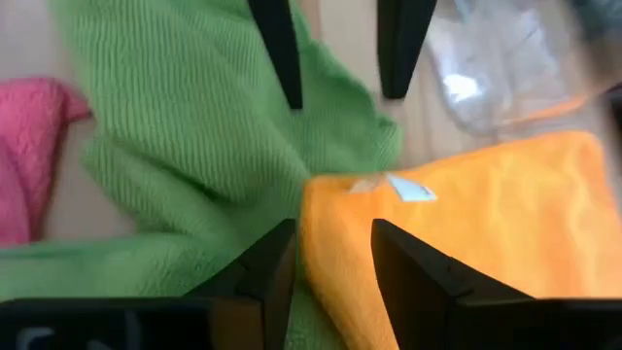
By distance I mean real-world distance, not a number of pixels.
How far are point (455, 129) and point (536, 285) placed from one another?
115 mm

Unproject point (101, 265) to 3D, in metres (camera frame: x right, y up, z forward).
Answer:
(-0.061, -0.026, 0.092)

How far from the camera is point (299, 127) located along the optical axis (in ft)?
0.517

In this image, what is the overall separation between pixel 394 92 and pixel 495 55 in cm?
23.0

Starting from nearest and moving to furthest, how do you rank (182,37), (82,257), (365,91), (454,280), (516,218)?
1. (454,280)
2. (82,257)
3. (182,37)
4. (365,91)
5. (516,218)

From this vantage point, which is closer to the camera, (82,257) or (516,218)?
(82,257)

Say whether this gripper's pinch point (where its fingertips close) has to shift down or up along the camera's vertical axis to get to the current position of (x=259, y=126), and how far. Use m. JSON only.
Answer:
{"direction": "up", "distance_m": 0.037}

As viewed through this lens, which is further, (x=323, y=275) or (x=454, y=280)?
(x=323, y=275)

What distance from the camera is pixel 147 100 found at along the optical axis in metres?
0.107

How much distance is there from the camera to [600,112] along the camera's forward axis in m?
0.291

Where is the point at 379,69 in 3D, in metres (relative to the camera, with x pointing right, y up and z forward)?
(0.022, 0.033, 0.096)

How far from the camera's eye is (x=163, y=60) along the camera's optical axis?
116 millimetres

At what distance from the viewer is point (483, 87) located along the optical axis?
0.244 meters

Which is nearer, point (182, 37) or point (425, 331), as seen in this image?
point (425, 331)

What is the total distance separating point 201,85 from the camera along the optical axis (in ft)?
0.382

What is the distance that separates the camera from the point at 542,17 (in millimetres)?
304

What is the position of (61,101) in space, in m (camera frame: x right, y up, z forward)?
(-0.106, 0.032, 0.134)

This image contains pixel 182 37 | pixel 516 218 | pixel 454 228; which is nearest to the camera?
pixel 182 37

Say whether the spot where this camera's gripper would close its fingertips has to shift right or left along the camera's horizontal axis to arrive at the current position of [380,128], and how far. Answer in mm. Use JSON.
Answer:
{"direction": "right", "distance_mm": 28}

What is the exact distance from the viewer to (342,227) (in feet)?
0.397

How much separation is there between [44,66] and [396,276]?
0.562ft

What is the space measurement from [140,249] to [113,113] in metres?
0.045

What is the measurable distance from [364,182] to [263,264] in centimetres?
7.6

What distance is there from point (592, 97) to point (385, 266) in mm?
331

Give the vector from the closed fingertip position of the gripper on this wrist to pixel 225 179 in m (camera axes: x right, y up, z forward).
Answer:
(-0.040, 0.017, 0.006)

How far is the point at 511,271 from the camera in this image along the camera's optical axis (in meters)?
0.200

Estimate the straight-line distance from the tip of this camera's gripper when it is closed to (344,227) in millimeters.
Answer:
13
